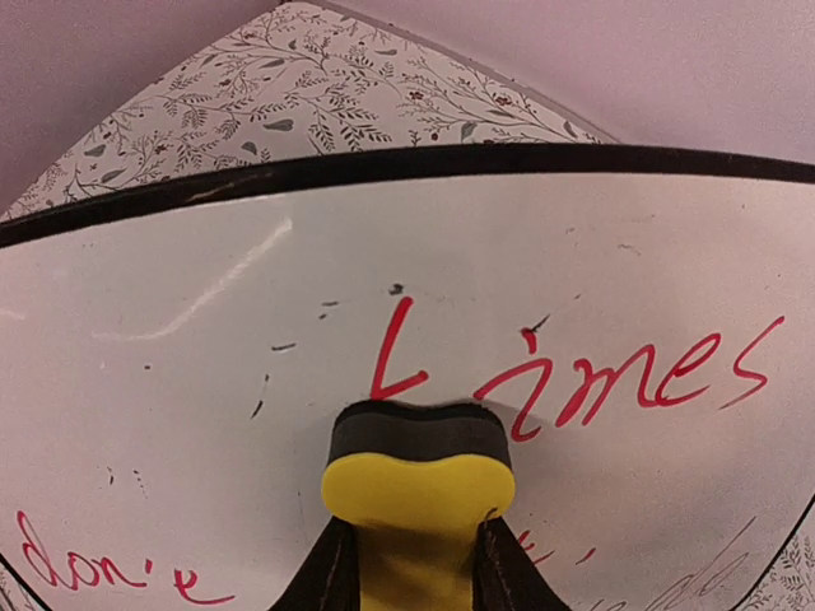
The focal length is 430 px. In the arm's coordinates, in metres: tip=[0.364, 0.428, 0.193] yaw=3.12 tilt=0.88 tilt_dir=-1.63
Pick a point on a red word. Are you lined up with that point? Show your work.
Red word: pixel (85, 572)
Spot straight below the gripper: (415, 525)
Error right in the picture: about -0.125 m
Error up in the picture: about -0.037 m
Picture right, in the arm's axes = (cos(yaw), sin(yaw)) = (cos(3.12), sin(3.12)) = (-1.000, 0.022)
Picture up, in the arm's axes = (-sin(yaw), cos(yaw)) = (-0.022, -1.000)
Move = error right * picture right + error up * picture up = -0.125 * (-1.000, 0.022) + (-0.037) * (-0.022, -1.000) = (0.126, 0.034) m
Goal = tip + move = (0.364, 0.428) + (0.126, 0.034) = (0.490, 0.462) m
Distance to move = sqrt(0.126^2 + 0.034^2) = 0.131 m
Lined up (within 0.02 m)? 0.131 >= 0.02, so no
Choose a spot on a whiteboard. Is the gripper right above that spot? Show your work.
Whiteboard: pixel (624, 311)
Spot straight below the gripper: (415, 525)
Error right in the picture: about 0.048 m
Error up in the picture: about 0.044 m
Picture right, in the arm's axes = (cos(yaw), sin(yaw)) = (cos(3.12), sin(3.12)) = (-1.000, 0.022)
Picture up, in the arm's axes = (-sin(yaw), cos(yaw)) = (-0.022, -1.000)
Move = error right * picture right + error up * picture up = 0.048 * (-1.000, 0.022) + 0.044 * (-0.022, -1.000) = (-0.049, -0.043) m
Goal = tip + move = (0.364, 0.428) + (-0.049, -0.043) = (0.315, 0.385) m
Distance to move = sqrt((-0.049)^2 + (-0.043)^2) = 0.065 m
Lined up (within 0.02 m)? 0.065 >= 0.02, so no
